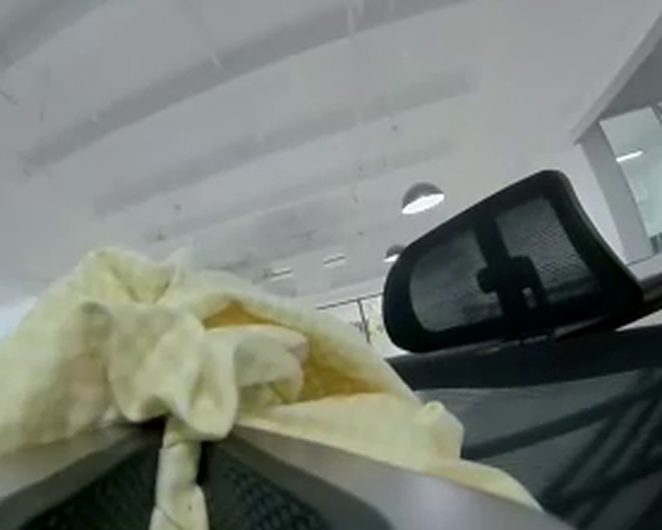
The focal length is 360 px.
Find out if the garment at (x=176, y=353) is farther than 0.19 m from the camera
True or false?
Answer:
False.
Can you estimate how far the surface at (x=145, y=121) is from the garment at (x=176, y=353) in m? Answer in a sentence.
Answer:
My estimate is 3.91 m.
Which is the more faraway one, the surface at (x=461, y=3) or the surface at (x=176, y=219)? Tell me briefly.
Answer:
Farther: the surface at (x=176, y=219)
